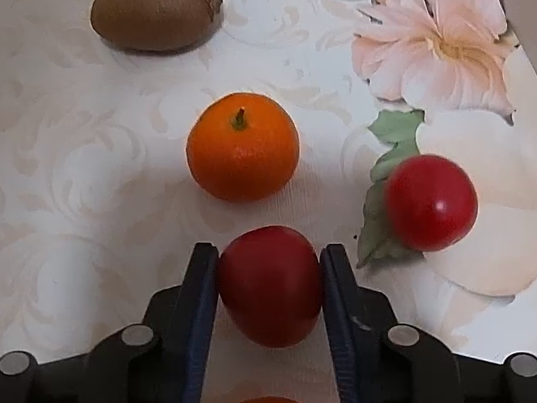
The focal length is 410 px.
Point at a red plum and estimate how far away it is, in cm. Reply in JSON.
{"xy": [270, 293], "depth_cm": 10.7}
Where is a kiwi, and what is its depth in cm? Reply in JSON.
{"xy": [158, 5], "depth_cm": 16.2}
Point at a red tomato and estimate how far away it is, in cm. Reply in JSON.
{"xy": [431, 203], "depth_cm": 12.0}
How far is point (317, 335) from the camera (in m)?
0.12
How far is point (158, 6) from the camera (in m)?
0.16
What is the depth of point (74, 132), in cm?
16.9
